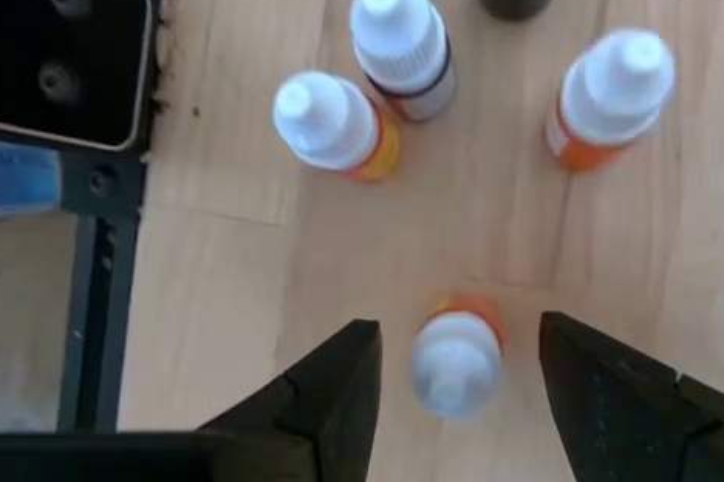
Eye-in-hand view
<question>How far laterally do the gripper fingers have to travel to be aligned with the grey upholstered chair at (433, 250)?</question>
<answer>I don't see any grey upholstered chair in this image.</answer>
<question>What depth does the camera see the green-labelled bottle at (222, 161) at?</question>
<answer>There isn't a green-labelled bottle in this view.</answer>
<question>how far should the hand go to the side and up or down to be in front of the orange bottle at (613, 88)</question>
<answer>Lining the jaws up with the orange bottle at (613, 88) requires a translation of 20 millimetres right and 51 millimetres up.</answer>
